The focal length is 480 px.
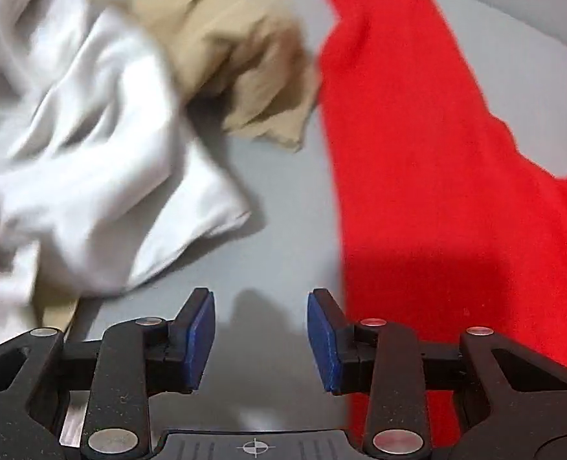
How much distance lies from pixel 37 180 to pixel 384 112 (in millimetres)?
244

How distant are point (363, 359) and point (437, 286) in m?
0.171

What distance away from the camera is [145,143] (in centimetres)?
19.5

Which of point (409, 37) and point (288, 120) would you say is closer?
point (288, 120)

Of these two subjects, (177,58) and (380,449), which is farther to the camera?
(177,58)

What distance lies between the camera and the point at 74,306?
0.584 ft

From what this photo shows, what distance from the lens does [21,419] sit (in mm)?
66

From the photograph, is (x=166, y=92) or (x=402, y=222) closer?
(x=166, y=92)

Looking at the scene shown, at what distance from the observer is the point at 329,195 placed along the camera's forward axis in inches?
11.10

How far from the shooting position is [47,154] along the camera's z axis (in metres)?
0.186

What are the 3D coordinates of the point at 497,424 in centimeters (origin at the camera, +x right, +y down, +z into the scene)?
(3.4, 3.1, 6.9)

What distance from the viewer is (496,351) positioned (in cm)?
9.5

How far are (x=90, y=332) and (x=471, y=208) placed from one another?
0.795 ft

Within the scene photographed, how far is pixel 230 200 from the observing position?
212 mm

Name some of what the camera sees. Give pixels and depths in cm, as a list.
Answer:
- sofa seat (269, 205): 26.2 cm
- tan garment (244, 56): 24.6 cm
- red pants (476, 186): 32.3 cm

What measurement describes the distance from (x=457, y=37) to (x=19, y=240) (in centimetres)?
44.4

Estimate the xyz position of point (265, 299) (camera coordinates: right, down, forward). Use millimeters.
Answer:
(-8, 32, 229)

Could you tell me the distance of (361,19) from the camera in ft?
1.299
